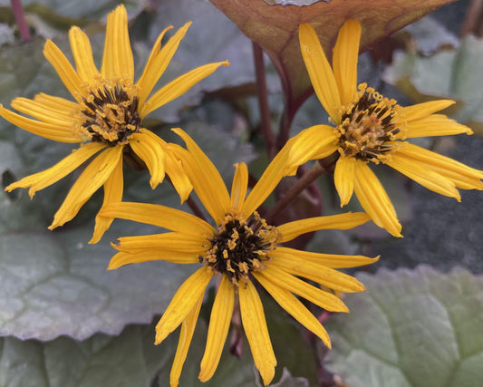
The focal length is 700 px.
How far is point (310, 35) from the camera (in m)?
0.185
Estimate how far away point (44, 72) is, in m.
0.243
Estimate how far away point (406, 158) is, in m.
0.190
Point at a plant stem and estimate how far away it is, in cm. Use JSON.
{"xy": [263, 100], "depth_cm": 23.8}
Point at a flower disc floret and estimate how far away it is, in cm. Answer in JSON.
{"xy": [240, 246], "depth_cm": 19.7}
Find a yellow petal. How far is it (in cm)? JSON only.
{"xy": [158, 217], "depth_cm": 18.1}
